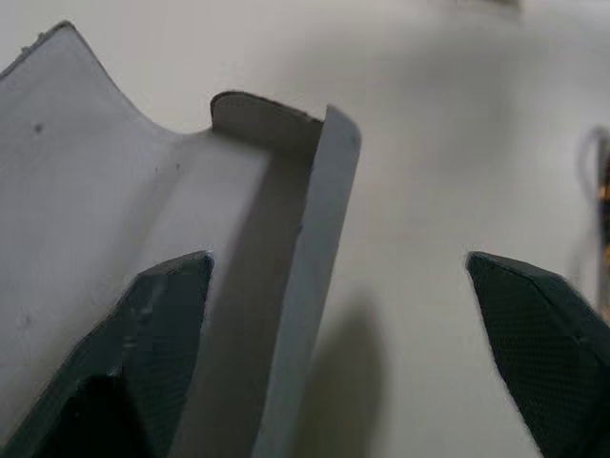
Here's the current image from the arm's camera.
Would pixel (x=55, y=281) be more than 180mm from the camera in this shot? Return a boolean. false
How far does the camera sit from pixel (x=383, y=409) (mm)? approx. 101mm
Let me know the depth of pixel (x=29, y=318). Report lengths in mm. approx. 101mm
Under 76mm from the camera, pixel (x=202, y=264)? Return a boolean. false
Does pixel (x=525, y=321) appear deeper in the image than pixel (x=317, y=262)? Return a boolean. false
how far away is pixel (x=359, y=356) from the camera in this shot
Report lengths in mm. approx. 109mm
